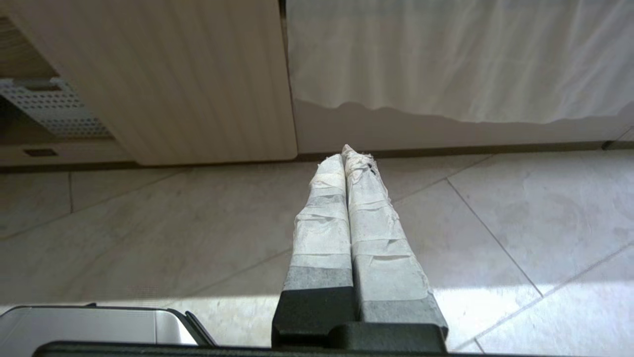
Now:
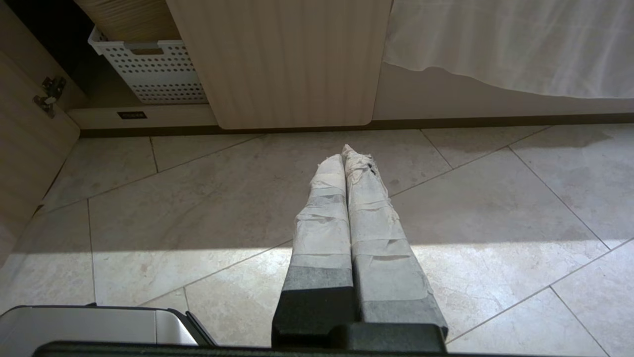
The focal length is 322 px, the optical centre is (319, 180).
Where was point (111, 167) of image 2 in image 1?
[22, 207]
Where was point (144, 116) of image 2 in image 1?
[54, 153]
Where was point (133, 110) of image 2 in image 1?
[40, 147]
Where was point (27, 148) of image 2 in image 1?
out of view
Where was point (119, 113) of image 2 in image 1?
[25, 150]
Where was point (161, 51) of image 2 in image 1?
[58, 88]
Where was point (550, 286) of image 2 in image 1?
[475, 340]
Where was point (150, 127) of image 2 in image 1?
[64, 164]
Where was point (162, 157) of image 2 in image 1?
[79, 195]
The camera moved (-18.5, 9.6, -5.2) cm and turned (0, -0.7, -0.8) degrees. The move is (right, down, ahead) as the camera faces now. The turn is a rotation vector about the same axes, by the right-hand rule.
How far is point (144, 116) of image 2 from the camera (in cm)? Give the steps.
Same point in image 1: (54, 153)
Lens distortion: small
With the camera's turn undone = (54, 153) rotated by (0, 0.7, 0.8) degrees = (61, 150)
Parallax in x = 61 − 144 = -83 px
Pixels from centre = 61 − 319 = -258 px
Depth = (focal length × move right − pixels from centre × move ahead) ÷ parallax = (322 × (-18.5) − (-258) × (-5.2)) ÷ (-83) = (-5957 − 1341.6) ÷ (-83) = -7298.6 ÷ (-83) = 87.9 cm
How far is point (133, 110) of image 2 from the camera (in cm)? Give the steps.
Same point in image 1: (40, 147)
Lens distortion: small
With the camera's turn undone = (40, 147) rotated by (0, 0.7, 0.8) degrees = (47, 144)
Parallax in x = 47 − 133 = -86 px
Pixels from centre = 47 − 319 = -272 px
Depth = (focal length × move right − pixels from centre × move ahead) ÷ parallax = (322 × (-18.5) − (-272) × (-5.2)) ÷ (-86) = (-5957 − 1414.4) ÷ (-86) = -7371.4 ÷ (-86) = 85.7 cm
